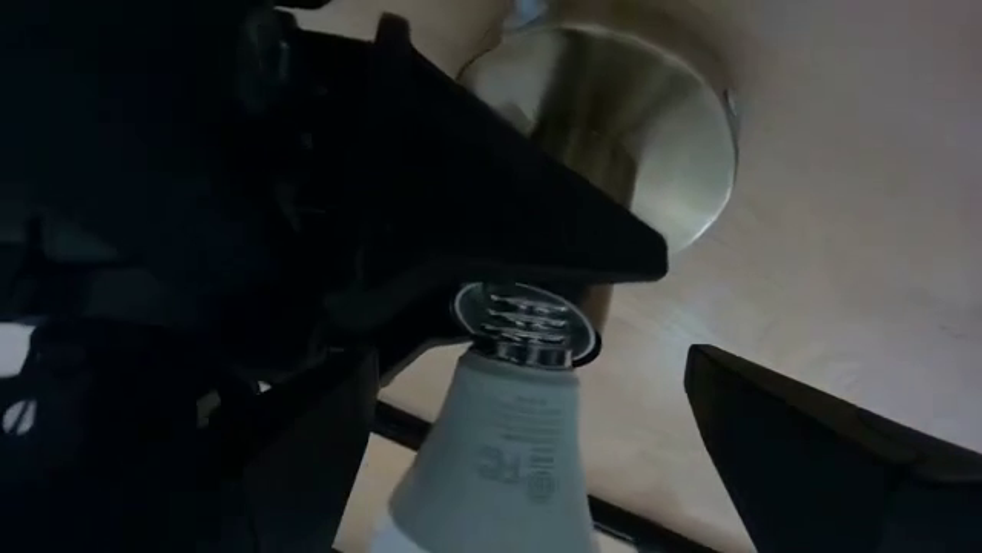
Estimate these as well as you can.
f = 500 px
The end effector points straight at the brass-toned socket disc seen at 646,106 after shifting 37 mm to the right and 53 mm up.
